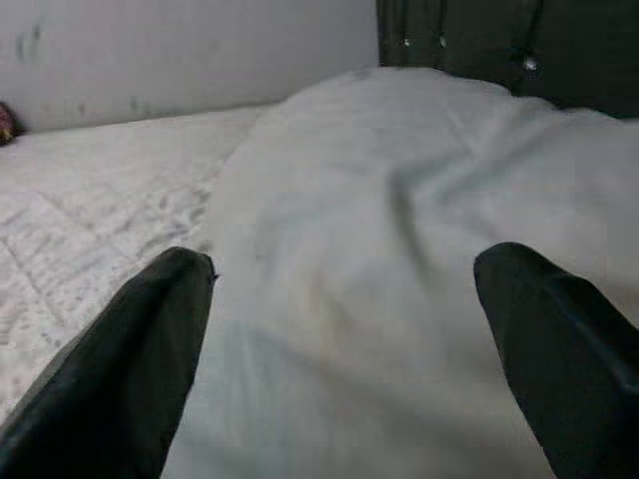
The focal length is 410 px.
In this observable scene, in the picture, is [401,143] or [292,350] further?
[401,143]

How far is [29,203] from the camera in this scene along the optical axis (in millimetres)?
711

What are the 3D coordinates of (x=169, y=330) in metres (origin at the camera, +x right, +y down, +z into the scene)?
(-0.027, 0.017, 0.074)

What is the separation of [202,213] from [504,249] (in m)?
0.534

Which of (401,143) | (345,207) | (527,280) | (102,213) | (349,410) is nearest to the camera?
(527,280)

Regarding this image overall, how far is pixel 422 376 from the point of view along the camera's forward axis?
0.125 m

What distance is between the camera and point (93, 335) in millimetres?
63

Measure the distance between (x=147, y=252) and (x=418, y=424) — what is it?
0.440 metres

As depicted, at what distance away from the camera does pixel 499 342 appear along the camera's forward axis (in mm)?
94

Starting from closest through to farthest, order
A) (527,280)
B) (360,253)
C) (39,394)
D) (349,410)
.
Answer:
(39,394)
(527,280)
(349,410)
(360,253)

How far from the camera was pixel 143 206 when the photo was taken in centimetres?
63.0

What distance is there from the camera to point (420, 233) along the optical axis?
0.500 ft

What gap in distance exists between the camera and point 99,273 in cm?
45.9

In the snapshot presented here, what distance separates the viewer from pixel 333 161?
221 mm

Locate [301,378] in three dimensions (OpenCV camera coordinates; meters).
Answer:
(-0.006, 0.049, 0.139)

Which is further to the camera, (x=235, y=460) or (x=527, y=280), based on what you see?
(x=235, y=460)

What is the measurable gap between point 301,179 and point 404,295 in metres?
0.102

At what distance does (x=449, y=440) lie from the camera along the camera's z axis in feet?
0.387

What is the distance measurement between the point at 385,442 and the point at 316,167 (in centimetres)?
14.3

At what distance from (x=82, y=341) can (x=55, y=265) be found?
51.0 centimetres

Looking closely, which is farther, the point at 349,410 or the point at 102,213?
the point at 102,213

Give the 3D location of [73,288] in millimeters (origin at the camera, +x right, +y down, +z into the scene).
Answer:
(-264, 57, 436)

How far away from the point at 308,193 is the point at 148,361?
0.145 meters
